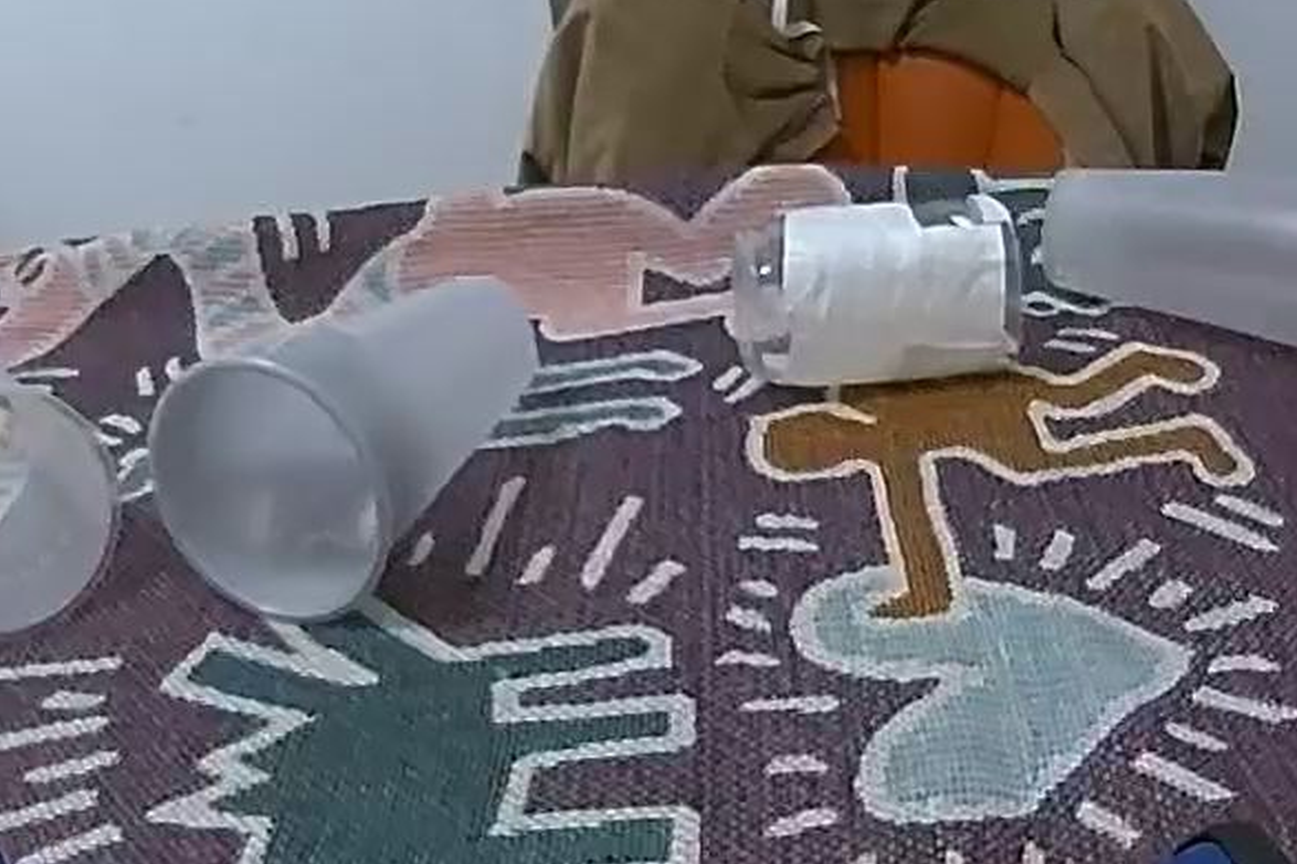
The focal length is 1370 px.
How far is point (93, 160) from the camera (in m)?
1.914
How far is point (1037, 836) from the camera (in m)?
0.295
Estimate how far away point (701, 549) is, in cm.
42.6
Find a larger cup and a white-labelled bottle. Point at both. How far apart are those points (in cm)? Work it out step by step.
Larger cup: at (341, 445), depth ≈ 38.8 cm
White-labelled bottle: at (882, 290), depth ≈ 47.6 cm
Gap across the image ≈ 18.5 cm
Depth gap = 47.6 - 38.8 = 8.8 cm
Straight-line distance = √(gap across the image² + depth gap²) = √(18.5² + 8.8²) = 20.5 cm
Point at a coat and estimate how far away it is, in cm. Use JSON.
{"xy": [882, 25], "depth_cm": 111.7}
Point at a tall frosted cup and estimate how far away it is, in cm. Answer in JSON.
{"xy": [1269, 268], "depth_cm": 47.8}
